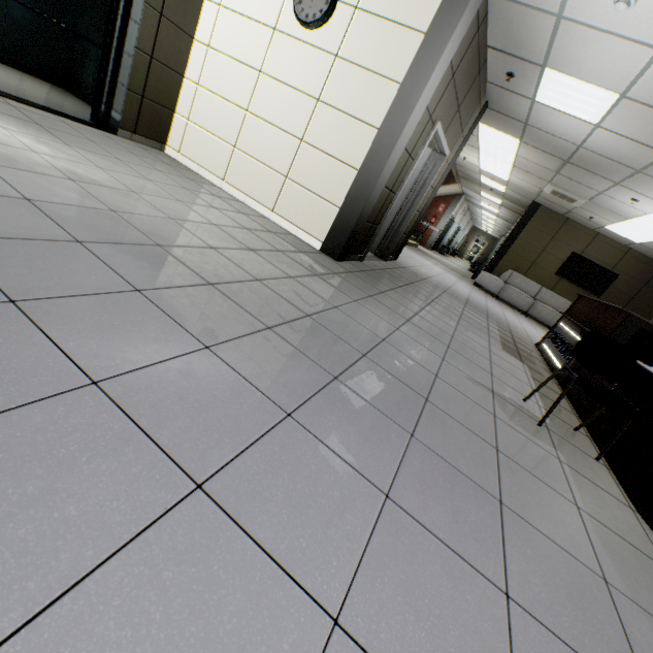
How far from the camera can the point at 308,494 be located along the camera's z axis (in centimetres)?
111

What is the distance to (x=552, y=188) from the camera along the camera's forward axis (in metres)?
8.58

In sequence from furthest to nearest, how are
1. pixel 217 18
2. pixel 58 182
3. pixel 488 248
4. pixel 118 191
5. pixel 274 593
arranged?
1. pixel 488 248
2. pixel 217 18
3. pixel 118 191
4. pixel 58 182
5. pixel 274 593

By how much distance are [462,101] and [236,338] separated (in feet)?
17.7

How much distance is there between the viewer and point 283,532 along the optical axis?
0.96m

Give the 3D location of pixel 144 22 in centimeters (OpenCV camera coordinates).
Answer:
(-231, -387, 423)

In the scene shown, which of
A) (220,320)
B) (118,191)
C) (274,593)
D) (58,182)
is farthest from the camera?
(118,191)

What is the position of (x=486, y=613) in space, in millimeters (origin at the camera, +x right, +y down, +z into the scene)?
(509, 912, 1044)

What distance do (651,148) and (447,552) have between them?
6485 millimetres

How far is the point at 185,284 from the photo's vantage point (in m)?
1.95

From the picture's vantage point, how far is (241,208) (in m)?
4.49

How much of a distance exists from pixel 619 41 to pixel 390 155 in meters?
2.40

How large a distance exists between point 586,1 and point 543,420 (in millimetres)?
3872

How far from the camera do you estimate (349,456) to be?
1.36m

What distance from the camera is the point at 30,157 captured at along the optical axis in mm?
2499

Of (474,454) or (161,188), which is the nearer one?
(474,454)

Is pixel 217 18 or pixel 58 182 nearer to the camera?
pixel 58 182

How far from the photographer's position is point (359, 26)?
386cm

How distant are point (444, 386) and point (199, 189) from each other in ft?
12.5

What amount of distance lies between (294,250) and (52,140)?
2.47 m

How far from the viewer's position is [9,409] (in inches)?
35.3

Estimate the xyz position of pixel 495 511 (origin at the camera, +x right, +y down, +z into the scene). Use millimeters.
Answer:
(776, 847, 1507)

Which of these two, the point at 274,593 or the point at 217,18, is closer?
the point at 274,593
